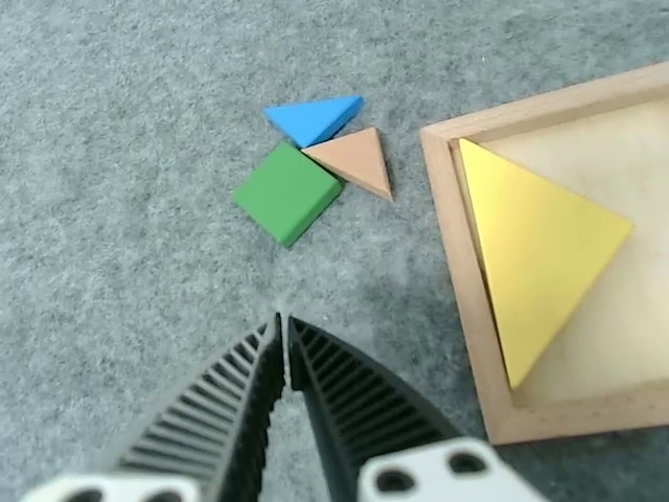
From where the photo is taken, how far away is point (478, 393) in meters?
0.152

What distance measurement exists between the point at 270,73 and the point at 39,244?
144 millimetres

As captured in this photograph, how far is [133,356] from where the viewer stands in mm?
201

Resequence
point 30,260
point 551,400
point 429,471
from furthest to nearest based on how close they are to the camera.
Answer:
point 30,260 → point 551,400 → point 429,471

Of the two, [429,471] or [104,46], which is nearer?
[429,471]

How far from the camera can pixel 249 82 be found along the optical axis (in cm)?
23.9

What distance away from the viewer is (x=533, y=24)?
0.679 feet

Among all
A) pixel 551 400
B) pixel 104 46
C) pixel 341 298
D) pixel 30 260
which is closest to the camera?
pixel 551 400

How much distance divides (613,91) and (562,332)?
0.301 feet

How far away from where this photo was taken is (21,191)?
25.4 centimetres

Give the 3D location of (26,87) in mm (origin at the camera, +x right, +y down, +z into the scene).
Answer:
(-185, -100, 285)

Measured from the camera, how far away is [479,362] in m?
0.155

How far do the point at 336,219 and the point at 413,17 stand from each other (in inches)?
4.30

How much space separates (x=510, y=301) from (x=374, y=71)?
12.6 centimetres

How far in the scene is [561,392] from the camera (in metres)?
0.151

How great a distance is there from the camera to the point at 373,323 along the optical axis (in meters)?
0.178

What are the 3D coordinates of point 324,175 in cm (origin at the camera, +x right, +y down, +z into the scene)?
(-0.3, -3.3, 19.7)

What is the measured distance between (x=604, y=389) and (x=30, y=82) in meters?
0.335

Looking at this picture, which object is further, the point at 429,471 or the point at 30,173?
the point at 30,173

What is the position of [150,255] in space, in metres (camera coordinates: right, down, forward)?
(-0.083, 0.001, 0.216)

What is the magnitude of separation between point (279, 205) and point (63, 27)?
0.216m

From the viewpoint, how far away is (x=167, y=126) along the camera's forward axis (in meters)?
0.243

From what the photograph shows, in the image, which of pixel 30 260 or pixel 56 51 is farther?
pixel 56 51
